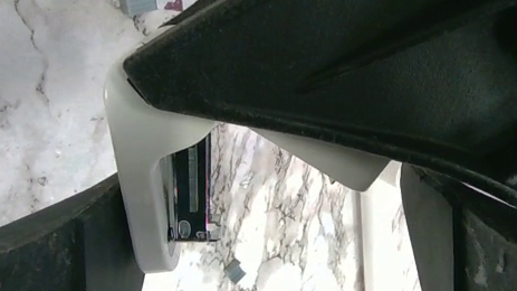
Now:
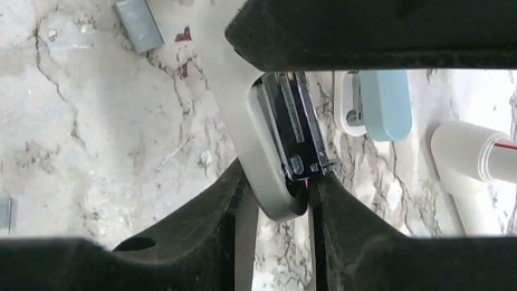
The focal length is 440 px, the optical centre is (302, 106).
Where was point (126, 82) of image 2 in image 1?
[107, 42]
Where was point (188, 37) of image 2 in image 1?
[177, 7]
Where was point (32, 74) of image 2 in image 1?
[7, 13]
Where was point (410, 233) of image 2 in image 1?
[319, 223]
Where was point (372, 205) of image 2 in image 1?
[296, 195]
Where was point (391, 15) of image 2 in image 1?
moved
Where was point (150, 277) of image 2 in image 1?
on the gripper
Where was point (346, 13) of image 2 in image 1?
moved
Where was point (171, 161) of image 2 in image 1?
hidden
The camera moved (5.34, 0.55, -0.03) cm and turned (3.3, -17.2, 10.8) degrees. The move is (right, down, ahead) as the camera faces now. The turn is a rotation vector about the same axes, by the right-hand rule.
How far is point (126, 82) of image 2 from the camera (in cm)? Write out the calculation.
Same point in image 1: (107, 42)
Lens distortion: small
Corrected for the turn = (107, 42) rotated by (-3.3, 17.2, -10.8) degrees = (245, 94)
Disparity in x = 245 - 126 = 119 px
Pixels from centre = 245 - 302 = -57 px
Depth = (focal length * move right - pixels from centre * move ahead) / disparity = (440 * 5.34 - (-57) * (-0.03)) / 119 = (2349.6 - 1.71) / 119 = 2347.89 / 119 = 19.7 cm
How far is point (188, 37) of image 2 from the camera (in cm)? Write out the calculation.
Same point in image 1: (177, 7)
Lens distortion: small
Corrected for the turn = (177, 7) rotated by (-3.3, 17.2, -10.8) degrees = (299, 49)
Disparity in x = 299 - 188 = 111 px
Pixels from centre = 299 - 302 = -3 px
Depth = (focal length * move right - pixels from centre * move ahead) / disparity = (440 * 5.34 - (-3) * (-0.03)) / 111 = (2349.6 - 0.09) / 111 = 2349.51 / 111 = 21.2 cm
